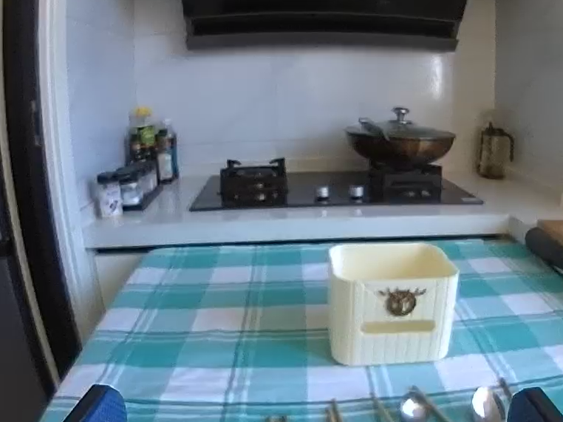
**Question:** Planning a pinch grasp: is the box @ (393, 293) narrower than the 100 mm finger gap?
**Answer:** Nope.

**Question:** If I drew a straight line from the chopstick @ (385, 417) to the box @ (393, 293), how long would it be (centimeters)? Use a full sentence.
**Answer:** Measured in 3D, the distance from the chopstick @ (385, 417) to the box @ (393, 293) is 15.1 cm.

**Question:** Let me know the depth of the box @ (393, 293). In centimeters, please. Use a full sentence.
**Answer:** Measured from the camera, the box @ (393, 293) is 55.1 cm away.

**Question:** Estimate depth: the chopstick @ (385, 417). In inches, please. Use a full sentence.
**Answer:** The depth of the chopstick @ (385, 417) is 19.1 in.

